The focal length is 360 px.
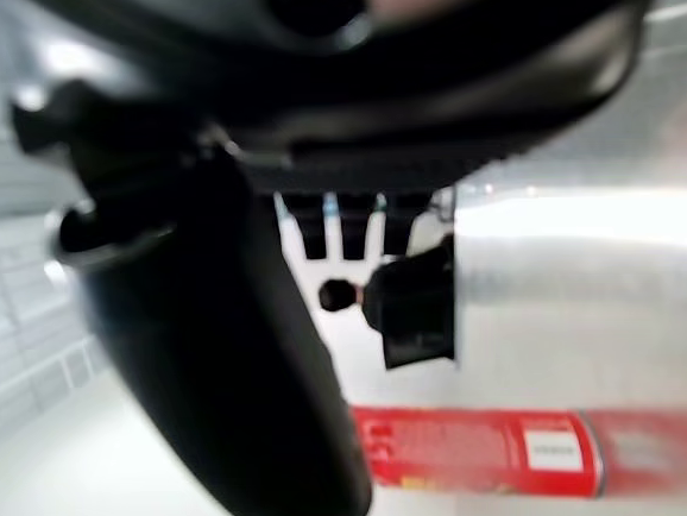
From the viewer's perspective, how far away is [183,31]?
0.146ft

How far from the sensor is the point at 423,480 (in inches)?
9.19

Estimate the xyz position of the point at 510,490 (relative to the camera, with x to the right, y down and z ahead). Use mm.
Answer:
(106, 147, 222)

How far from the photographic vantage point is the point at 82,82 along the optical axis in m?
0.048

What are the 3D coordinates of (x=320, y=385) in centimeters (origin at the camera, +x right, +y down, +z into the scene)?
(-0.4, 2.3, 6.4)

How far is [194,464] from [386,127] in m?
0.064

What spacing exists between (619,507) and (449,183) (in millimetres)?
255

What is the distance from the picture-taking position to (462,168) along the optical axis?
0.224 ft

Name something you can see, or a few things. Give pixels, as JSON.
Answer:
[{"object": "red can", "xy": [478, 450]}]

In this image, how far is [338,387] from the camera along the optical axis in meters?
0.069

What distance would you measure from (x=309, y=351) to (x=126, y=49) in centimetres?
5.1

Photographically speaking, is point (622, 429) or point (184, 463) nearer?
point (184, 463)

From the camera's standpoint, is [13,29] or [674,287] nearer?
[13,29]

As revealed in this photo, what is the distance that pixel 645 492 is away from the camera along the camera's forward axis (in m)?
0.188

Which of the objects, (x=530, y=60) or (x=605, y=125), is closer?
(x=530, y=60)

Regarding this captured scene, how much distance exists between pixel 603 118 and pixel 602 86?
0.206 meters

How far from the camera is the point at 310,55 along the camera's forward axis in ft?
0.154

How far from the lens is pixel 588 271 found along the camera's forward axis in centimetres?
23.5
